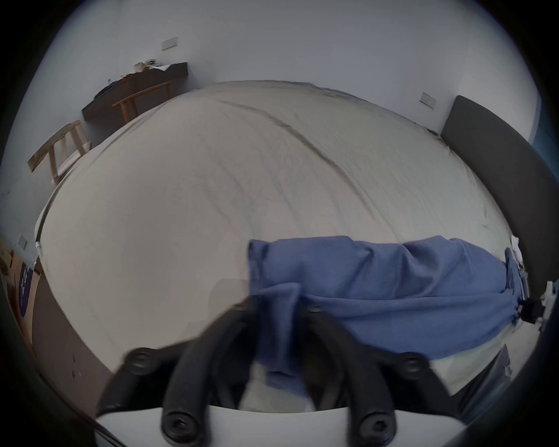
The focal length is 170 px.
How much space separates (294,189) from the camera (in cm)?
19.0

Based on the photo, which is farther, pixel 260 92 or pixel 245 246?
pixel 260 92

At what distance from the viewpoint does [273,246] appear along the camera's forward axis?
0.13m

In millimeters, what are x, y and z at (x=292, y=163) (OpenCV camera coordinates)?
(18, -85, 221)

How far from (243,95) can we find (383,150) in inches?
22.23

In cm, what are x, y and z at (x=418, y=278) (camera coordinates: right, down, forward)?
(12.9, 5.1, 11.3)

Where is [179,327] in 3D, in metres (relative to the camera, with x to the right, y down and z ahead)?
(-0.076, 0.078, 0.095)

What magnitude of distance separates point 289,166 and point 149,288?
21.5cm

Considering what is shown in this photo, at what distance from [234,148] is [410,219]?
280mm

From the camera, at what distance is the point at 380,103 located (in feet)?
2.99

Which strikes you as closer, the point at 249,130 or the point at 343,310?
the point at 343,310

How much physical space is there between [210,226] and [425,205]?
0.32 m

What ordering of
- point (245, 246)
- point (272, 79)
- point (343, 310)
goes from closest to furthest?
point (343, 310) → point (245, 246) → point (272, 79)

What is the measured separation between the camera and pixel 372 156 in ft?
0.89

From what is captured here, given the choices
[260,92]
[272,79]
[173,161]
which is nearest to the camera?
[173,161]

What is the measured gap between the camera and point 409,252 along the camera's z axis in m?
0.14

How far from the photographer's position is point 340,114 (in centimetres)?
44.2

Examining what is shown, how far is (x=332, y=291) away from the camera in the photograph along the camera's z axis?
0.11 meters

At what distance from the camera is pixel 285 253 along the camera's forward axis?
0.408ft

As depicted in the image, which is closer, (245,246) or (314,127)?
(245,246)

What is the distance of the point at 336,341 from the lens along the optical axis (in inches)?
2.21

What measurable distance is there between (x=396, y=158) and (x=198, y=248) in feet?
1.33
